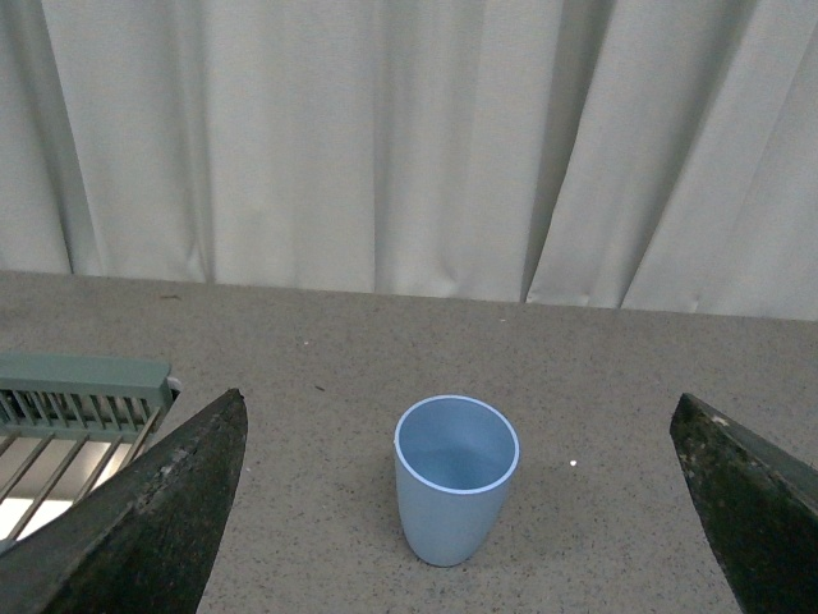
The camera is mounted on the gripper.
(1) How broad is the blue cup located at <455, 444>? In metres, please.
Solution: 0.071 m
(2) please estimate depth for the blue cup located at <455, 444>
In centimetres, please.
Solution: 37.8 cm
